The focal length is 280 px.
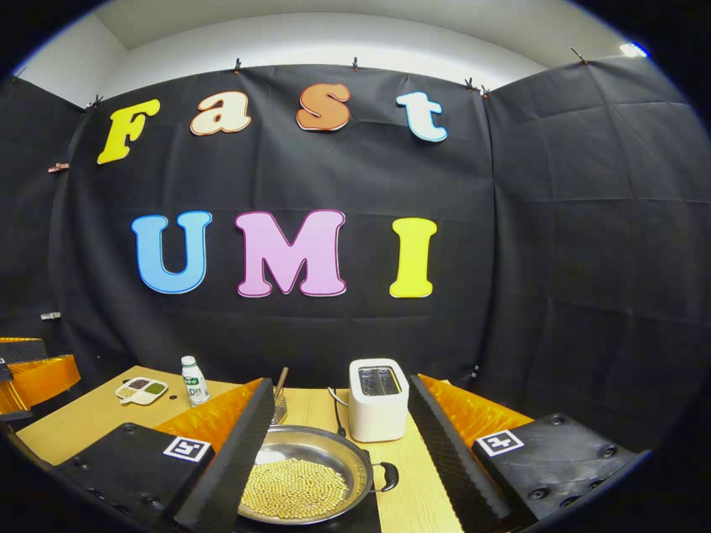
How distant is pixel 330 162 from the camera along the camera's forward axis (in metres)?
0.94

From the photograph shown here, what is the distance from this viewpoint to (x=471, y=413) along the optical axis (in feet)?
0.30

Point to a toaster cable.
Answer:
(338, 402)

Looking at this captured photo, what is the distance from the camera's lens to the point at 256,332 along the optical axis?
0.91m

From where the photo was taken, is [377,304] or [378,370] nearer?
[378,370]

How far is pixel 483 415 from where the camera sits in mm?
88

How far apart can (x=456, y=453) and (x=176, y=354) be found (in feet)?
3.68

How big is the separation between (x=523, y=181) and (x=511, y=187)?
2.62 inches

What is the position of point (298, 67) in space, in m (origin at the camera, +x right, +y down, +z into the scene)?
(-0.244, -1.045, 0.912)

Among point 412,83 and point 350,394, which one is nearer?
point 350,394

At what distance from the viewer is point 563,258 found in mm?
759

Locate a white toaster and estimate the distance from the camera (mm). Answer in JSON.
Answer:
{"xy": [378, 387], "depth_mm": 537}

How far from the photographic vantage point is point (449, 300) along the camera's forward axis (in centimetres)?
99.9

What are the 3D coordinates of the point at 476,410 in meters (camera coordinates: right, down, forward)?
(0.053, 0.070, 0.093)

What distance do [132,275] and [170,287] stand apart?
0.18 m

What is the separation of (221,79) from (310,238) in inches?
38.02

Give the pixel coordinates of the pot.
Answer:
(303, 477)

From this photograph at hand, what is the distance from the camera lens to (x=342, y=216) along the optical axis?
93.8 centimetres

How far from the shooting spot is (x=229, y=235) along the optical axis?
35.13 inches

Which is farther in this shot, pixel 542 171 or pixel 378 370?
pixel 542 171
